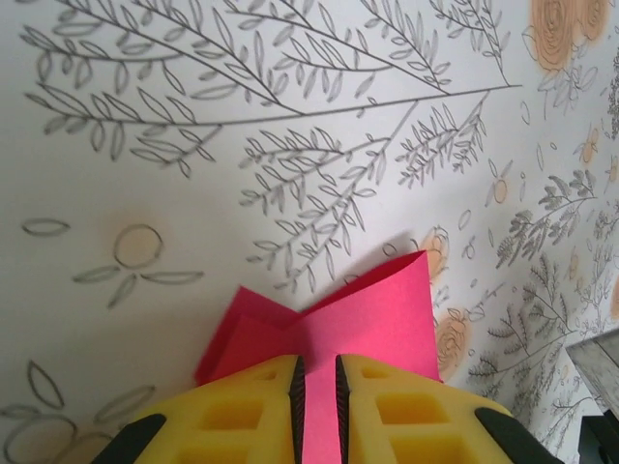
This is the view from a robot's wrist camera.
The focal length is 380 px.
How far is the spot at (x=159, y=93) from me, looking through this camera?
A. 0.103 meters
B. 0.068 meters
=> B. 0.068 meters
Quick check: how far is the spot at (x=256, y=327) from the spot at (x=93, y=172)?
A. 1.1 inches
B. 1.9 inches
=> B. 1.9 inches
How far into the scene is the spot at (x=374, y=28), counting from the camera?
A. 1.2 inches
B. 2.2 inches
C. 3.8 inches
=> C. 3.8 inches
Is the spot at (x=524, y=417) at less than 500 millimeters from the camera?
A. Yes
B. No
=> A. Yes
